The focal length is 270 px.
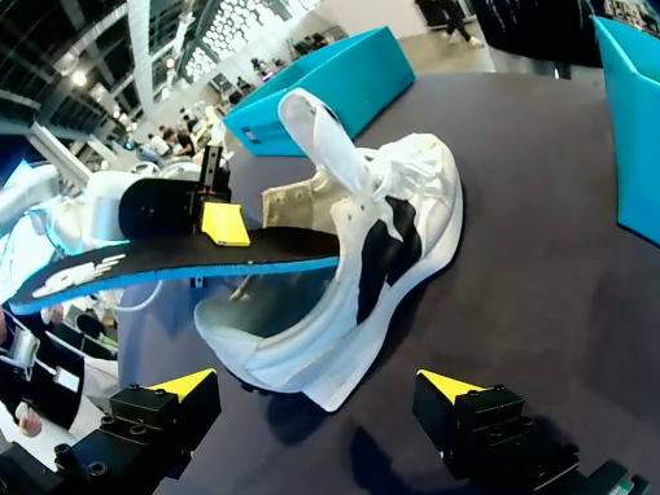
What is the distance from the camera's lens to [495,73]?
377mm

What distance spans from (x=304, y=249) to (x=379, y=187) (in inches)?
2.83

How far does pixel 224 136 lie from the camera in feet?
7.986

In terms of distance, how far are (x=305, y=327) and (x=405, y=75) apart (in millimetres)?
552

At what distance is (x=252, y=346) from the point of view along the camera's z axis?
146 mm

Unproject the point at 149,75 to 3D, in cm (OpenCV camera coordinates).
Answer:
(-457.1, -469.7, 492.5)

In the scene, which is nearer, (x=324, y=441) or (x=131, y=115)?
(x=324, y=441)

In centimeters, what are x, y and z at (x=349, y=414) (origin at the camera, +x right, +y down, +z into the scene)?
(1.7, 12.9, 18.4)

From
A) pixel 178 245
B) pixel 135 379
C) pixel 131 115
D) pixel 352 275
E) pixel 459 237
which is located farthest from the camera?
pixel 131 115

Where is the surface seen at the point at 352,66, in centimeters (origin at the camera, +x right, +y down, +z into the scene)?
(4.1, -31.6, 39.8)

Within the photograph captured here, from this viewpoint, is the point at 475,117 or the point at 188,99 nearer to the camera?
the point at 475,117

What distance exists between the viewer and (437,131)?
34.6 centimetres

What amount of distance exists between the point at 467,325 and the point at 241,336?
0.524 feet

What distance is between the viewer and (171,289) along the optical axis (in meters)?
0.500

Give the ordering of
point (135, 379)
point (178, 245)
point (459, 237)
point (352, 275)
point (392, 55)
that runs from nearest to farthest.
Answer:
point (178, 245) < point (352, 275) < point (459, 237) < point (135, 379) < point (392, 55)

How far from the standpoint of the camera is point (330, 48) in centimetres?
55.6

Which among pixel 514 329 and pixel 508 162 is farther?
pixel 508 162

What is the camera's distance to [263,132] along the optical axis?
1.741 ft

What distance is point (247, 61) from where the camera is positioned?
569.8 centimetres

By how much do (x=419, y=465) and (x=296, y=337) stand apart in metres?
0.125

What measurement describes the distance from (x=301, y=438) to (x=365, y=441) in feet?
0.193

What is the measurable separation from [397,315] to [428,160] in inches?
5.40

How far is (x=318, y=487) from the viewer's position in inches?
5.92
